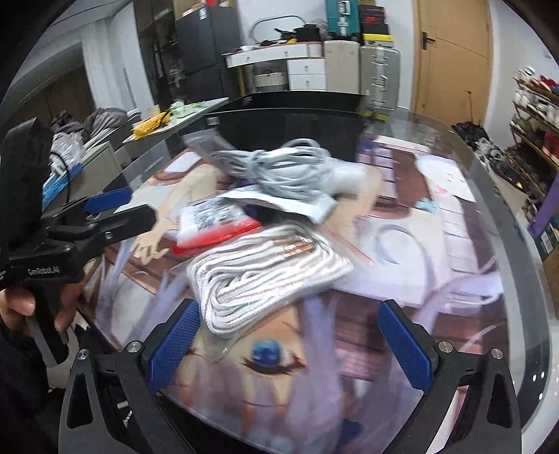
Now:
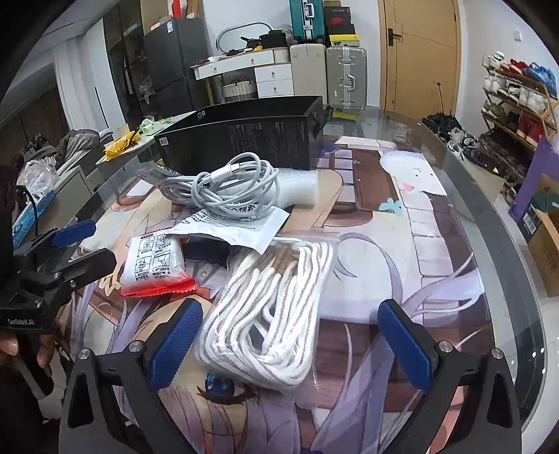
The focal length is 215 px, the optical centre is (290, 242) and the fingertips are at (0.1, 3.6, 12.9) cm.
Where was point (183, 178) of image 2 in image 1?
[238, 153]
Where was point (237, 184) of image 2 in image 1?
[291, 166]
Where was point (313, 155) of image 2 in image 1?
[357, 150]
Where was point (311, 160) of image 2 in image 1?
[355, 154]
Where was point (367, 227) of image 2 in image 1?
[406, 221]
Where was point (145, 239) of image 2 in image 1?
[197, 205]
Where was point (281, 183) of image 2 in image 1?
[330, 172]
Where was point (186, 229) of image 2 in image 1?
[244, 195]
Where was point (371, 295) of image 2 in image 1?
[409, 281]
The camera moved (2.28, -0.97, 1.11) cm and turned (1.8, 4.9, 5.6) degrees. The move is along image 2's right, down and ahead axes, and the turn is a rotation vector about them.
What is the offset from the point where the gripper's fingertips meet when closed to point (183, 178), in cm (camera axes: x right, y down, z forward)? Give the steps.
Same point in image 1: (238, 153)
Lens distortion: too large to triangulate
Estimated depth ~ 15.9 cm
Right of the camera ~ -9.0 cm
Down from the camera ~ -5.3 cm
Offset = (right, down, depth) - fingertips = (-9.0, -5.3, 15.9) - (0.1, 3.6, 12.9) = (-9.1, -8.9, 3.0) cm
Between the fingers? no
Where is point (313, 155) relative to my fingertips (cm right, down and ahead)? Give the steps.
Same point in image 1: (357, 150)
Lens distortion: too large to triangulate
Estimated depth ~ 20.0 cm
Right of the camera ~ 2.3 cm
Down from the camera ~ -8.6 cm
Offset = (right, down, depth) - fingertips = (2.3, -8.6, 20.0) - (0.1, 3.6, 12.9) = (2.2, -12.2, 7.1) cm
Between the fingers? no
